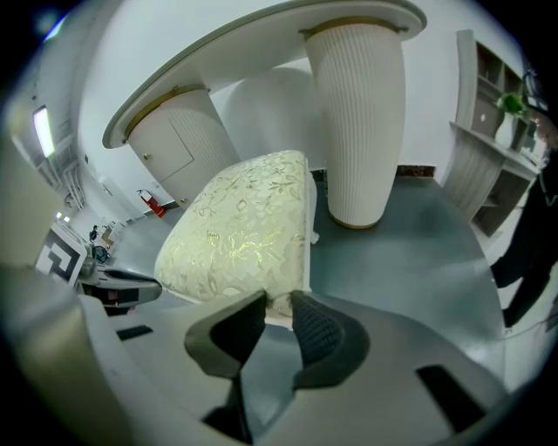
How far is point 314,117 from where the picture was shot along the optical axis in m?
0.46
